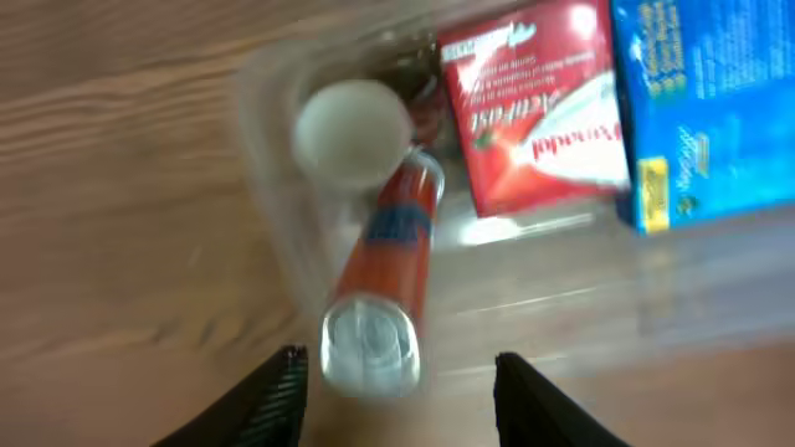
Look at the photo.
Operator: Q: how far are the fingertips from the container at (569, 292)? Tell me briefly.
Robot: The gap between the jaw tips and the container at (569, 292) is about 7.5 inches.
